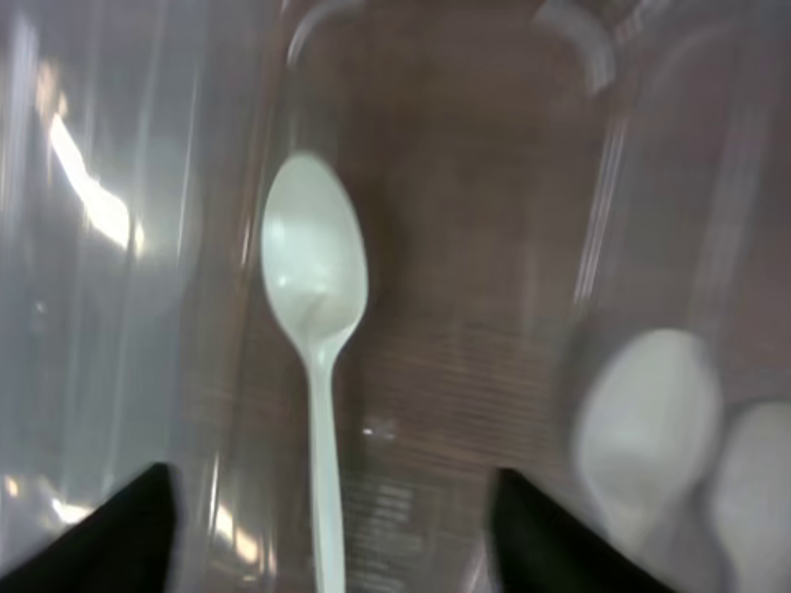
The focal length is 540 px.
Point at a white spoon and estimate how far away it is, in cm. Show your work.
Position in the image: (646, 427)
Edges: (594, 499), (705, 354)
Span in the image = sqrt((705 - 594)**2 + (499 - 354)**2) = 183 px
Real span ~ 5.8 cm
Distance = focal length * real span / span in the image = 540 * 5.8 / 183 = 17.1 cm
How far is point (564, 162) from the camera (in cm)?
16.6
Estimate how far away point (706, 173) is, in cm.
15.9
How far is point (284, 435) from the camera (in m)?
0.191
